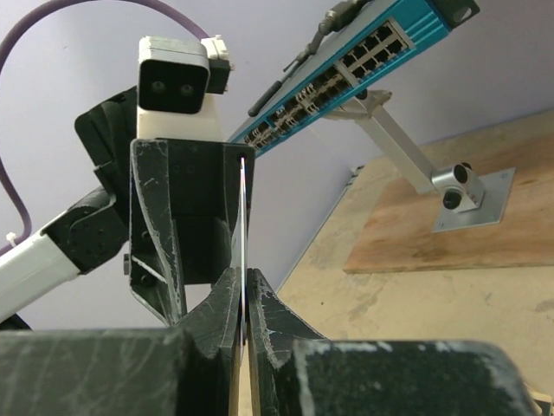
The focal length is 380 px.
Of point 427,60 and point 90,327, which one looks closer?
point 427,60

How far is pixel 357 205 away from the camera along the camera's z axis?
0.851 metres

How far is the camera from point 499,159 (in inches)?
22.83

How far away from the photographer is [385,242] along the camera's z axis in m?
0.652

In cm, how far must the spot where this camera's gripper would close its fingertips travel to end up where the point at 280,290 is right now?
71.8

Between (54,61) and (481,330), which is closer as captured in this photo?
(481,330)

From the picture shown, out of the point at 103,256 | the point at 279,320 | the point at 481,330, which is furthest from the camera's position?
the point at 481,330

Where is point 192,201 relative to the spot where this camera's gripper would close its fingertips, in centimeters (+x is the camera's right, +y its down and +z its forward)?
(-4.2, -3.2, 9.4)

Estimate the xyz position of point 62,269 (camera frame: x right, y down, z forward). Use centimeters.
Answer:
(-20.5, 5.9, 34.3)

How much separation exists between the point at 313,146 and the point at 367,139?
0.144 m

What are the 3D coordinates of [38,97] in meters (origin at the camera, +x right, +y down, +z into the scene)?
(-0.486, -0.225, 0.730)

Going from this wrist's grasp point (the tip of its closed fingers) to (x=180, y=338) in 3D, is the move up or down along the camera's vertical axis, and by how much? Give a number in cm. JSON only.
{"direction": "up", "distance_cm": 1.6}

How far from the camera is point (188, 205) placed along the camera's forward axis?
0.241m

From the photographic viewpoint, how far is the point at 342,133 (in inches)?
38.43

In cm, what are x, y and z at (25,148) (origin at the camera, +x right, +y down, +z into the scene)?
(-50.2, -11.9, 71.3)

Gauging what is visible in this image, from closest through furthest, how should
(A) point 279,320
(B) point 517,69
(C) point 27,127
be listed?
(A) point 279,320, (B) point 517,69, (C) point 27,127

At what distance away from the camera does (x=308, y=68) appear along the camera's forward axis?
432 mm

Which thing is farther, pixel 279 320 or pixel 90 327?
pixel 90 327

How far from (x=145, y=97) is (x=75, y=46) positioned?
0.694 m

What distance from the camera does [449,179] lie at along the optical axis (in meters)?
0.525

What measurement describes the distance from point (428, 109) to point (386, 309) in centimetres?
39.5

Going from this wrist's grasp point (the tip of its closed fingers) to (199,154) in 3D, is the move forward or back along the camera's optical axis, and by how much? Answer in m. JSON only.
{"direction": "forward", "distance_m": 0.091}

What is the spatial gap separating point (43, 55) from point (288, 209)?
2.113ft

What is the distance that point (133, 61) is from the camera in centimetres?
82.1

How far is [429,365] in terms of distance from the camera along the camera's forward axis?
3.2 centimetres

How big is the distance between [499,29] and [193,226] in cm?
56.6

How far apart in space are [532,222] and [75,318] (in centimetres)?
78.6
